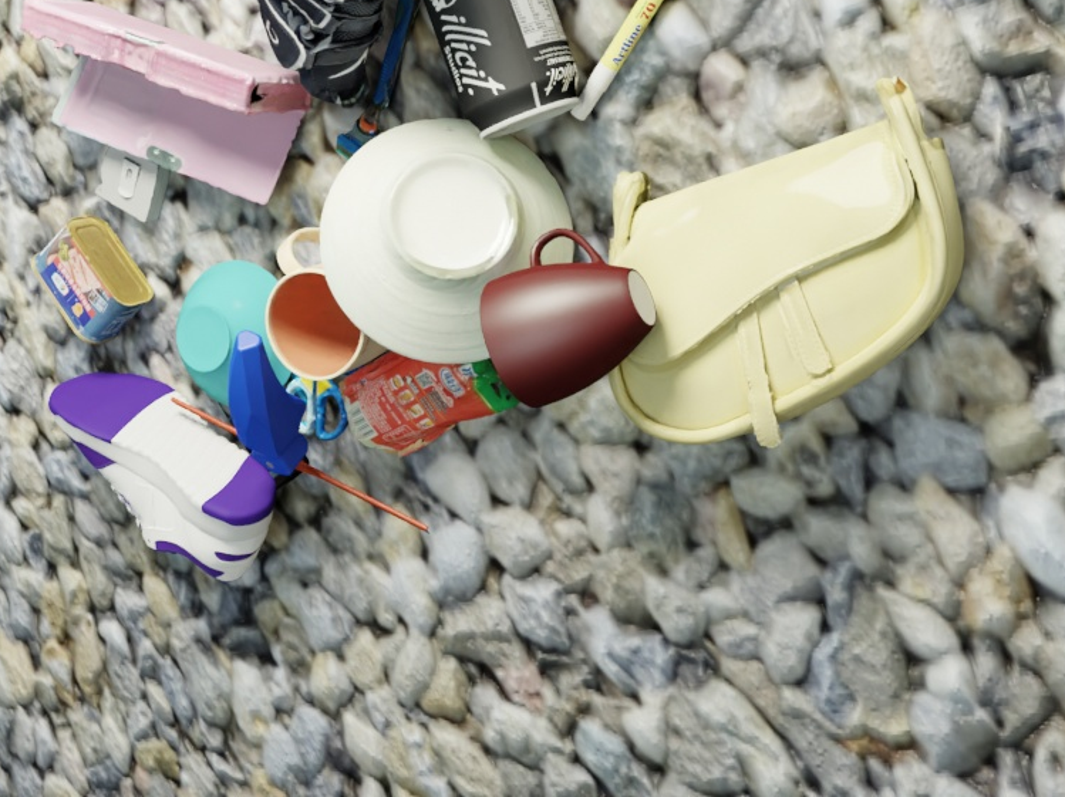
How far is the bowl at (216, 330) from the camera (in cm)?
105.3
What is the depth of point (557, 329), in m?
0.77
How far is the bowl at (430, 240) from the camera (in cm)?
87.6
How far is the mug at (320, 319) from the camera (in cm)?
96.4
